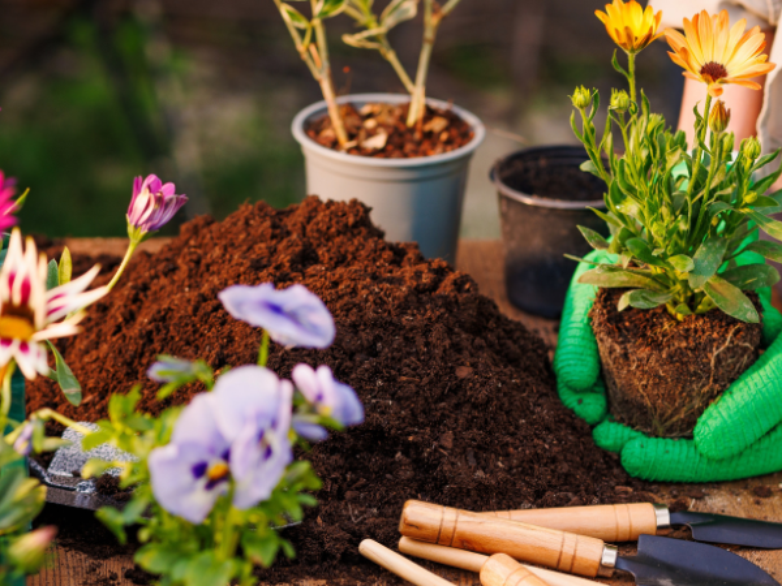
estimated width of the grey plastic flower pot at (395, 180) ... 13.2 cm.
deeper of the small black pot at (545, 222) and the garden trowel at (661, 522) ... The small black pot.
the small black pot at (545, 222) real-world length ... 11.7 cm.
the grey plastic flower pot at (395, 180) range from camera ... 75.2 cm.
